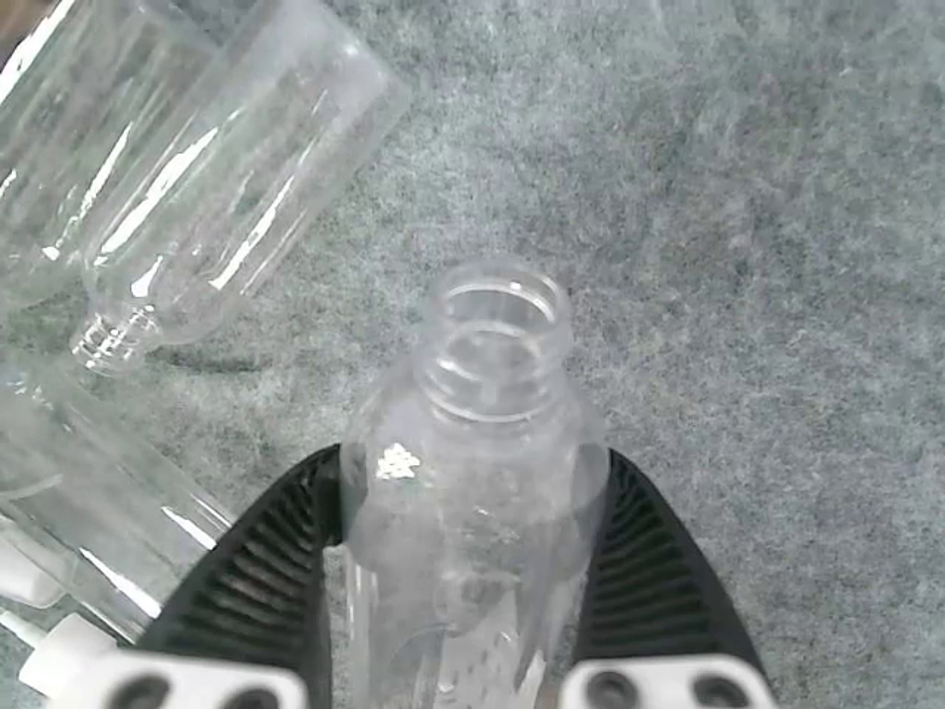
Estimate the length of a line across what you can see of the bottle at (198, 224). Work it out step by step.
Real size ≈ 12.6 cm
Opposite edges: (86, 365), (350, 34)
Size in the image = sqrt((350 - 86)^2 + (365 - 34)^2) = 423 px
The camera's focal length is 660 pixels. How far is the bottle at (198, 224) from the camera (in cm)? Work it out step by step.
Depth = focal length * real size / size in the image = 660 * 12.6 / 423 = 19.7 cm
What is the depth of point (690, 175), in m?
0.19
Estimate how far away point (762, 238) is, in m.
0.19
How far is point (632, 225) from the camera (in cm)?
19.3
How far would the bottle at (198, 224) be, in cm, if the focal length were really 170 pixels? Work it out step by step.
Depth = focal length * real size / size in the image = 170 * 12.6 / 423 = 5.1 cm
